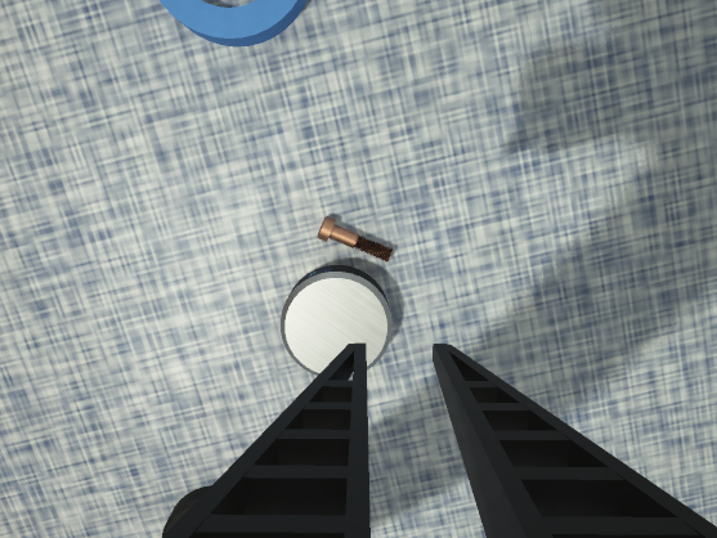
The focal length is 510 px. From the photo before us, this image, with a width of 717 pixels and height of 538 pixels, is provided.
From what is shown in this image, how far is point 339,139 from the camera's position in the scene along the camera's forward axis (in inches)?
15.29

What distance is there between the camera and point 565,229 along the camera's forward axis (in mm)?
403

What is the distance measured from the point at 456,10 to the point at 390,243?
0.583 feet

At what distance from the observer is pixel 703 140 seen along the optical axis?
0.391 metres

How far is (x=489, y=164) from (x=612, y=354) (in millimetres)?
191

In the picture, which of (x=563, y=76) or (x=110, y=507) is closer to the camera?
(x=563, y=76)

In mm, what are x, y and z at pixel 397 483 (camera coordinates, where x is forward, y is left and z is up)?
(445, -34, -188)

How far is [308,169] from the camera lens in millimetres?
393

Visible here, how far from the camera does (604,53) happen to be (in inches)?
14.88

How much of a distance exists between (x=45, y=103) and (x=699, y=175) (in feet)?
1.651

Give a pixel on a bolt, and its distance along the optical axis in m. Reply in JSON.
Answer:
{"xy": [352, 240], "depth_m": 0.388}

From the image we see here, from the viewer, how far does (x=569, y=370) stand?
0.426m

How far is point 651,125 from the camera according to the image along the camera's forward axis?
1.273 feet

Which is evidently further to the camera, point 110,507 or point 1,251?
point 110,507

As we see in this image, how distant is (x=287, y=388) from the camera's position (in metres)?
0.427

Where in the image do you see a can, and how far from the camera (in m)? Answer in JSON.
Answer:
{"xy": [335, 317], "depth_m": 0.379}

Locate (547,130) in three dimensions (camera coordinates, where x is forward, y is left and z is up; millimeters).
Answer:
(388, -145, 106)

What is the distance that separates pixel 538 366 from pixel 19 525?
47.5 cm
